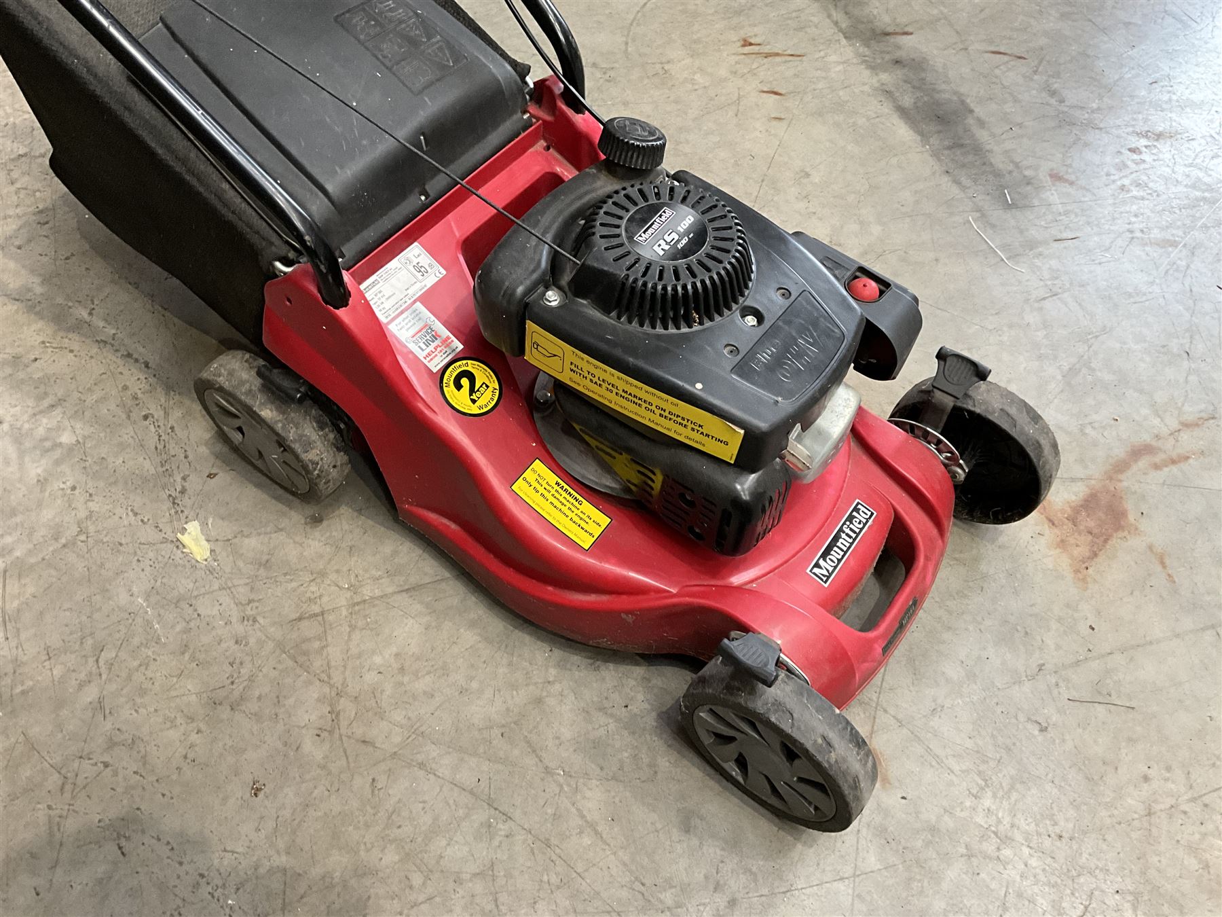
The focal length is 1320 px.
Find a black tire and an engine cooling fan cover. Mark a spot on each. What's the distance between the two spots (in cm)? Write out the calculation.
Black tire: at (780, 745), depth: about 101.3 cm
Engine cooling fan cover: at (664, 257), depth: about 95.0 cm
Gap across the image: about 37.5 cm
Depth gap = 101.3 - 95.0 = 6.3 cm
Straight-line distance = sqrt(gap across the image^2 + depth gap^2) = sqrt(37.5^2 + 6.3^2) = 38.0 cm
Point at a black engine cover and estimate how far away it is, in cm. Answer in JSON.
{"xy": [677, 313], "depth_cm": 94.4}
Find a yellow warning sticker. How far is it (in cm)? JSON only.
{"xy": [633, 395], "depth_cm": 95.8}
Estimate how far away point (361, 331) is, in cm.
104.8
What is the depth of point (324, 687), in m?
1.155
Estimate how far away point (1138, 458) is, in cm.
135.6
